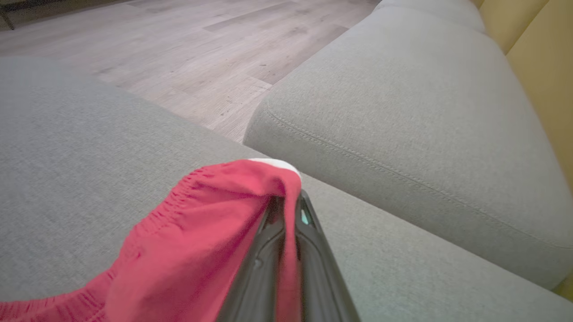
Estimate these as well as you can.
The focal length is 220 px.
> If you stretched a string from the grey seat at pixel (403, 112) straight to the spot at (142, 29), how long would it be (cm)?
My estimate is 158.9 cm.
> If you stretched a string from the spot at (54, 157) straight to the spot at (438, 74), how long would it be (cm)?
My estimate is 63.5 cm.
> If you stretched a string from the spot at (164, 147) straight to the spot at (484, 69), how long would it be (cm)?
My estimate is 76.5 cm.
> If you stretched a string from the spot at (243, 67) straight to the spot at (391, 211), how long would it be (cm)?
My estimate is 107.6 cm.
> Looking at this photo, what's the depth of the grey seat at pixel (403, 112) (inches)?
It's about 14.1 in away.
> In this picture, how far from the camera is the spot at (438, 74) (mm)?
It's about 460 mm away.
